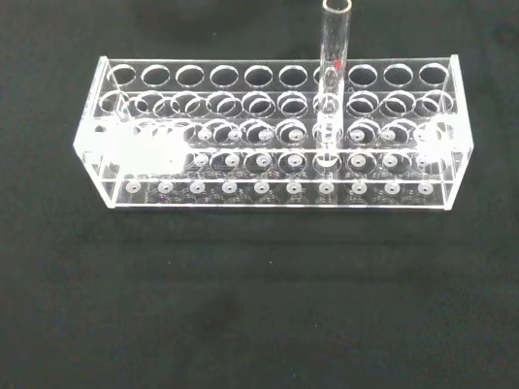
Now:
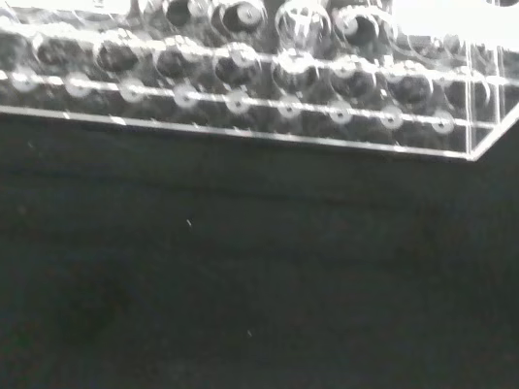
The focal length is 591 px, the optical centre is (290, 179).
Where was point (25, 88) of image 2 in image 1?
[166, 191]
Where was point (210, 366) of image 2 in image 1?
[292, 346]
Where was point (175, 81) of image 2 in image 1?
[255, 174]
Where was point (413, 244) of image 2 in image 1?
[416, 264]
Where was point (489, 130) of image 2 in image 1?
[451, 185]
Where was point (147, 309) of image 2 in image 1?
[250, 315]
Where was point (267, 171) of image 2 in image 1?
[316, 227]
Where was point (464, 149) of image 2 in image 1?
[442, 203]
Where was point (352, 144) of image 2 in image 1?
[369, 206]
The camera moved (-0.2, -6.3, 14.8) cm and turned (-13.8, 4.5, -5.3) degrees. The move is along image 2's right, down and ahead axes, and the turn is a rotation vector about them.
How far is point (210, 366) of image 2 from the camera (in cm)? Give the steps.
Same point in image 1: (292, 346)
Lens distortion: small
With the camera's turn undone = (292, 346) rotated by (13.8, -4.5, 5.3) degrees = (238, 197)
Parallax in y = 197 - 366 = -169 px
Pixels from centre = 197 - 179 = 18 px
Depth = (focal length * move down - pixels from centre * move ahead) / parallax = (591 * (-6.3) - 18 * 14.8) / (-169) = (-3723.3 - 266.4) / (-169) = -3989.7 / (-169) = 23.6 cm
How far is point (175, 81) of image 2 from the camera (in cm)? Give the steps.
Same point in image 1: (255, 174)
Lens distortion: small
With the camera's turn undone = (255, 174) rotated by (13.8, -4.5, 5.3) degrees = (213, 22)
Parallax in y = 22 - 81 = -59 px
Pixels from centre = 22 - 179 = -157 px
Depth = (focal length * move down - pixels from centre * move ahead) / parallax = (591 * (-6.3) - (-157) * 14.8) / (-59) = (-3723.3 - (-2323.6)) / (-59) = -1399.7 / (-59) = 23.7 cm
